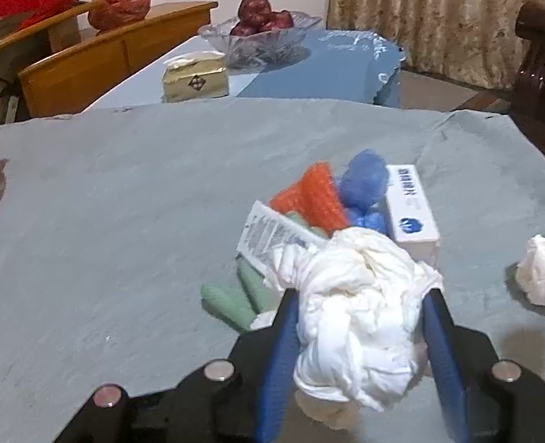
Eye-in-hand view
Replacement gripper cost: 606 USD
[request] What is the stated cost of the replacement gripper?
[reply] The stated cost of the replacement gripper is 606 USD.
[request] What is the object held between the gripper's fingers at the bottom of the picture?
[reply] It is a crumpled white item that resembles a bundled cloth or plastic bag.
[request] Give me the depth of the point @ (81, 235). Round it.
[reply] The depth is 16 in.
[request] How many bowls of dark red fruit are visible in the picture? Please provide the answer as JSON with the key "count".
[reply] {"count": 1}
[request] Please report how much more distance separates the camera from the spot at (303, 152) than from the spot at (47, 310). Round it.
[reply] Something like 6 in.
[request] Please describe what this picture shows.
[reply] A gripper holds a crumpled white item above a grey-covered table bearing several small colourful objects, with a bowl of dark red fruit on a blue surface in the background.
